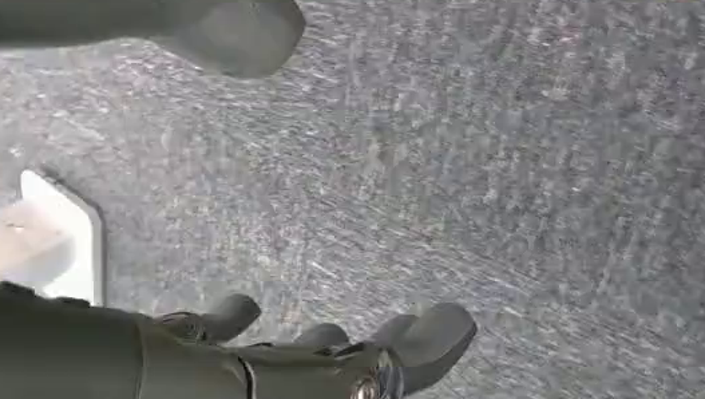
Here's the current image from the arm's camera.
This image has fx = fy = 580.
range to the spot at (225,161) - 97.8 centimetres.
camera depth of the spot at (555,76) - 63.4 centimetres.
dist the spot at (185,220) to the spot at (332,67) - 45.9 centimetres.
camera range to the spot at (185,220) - 108.0 centimetres.
